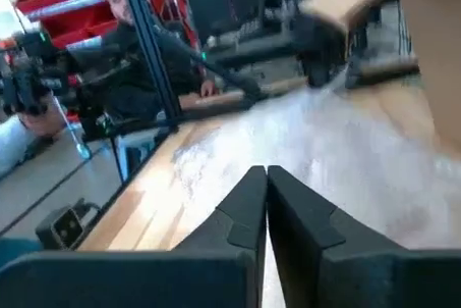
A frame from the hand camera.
The camera is separated from the bubble wrap located at 441,202 by 32.3 cm.
Relative to where the gripper currently aims, the bubble wrap located at 441,202 lies 18.8 cm right and 12.8 cm down.
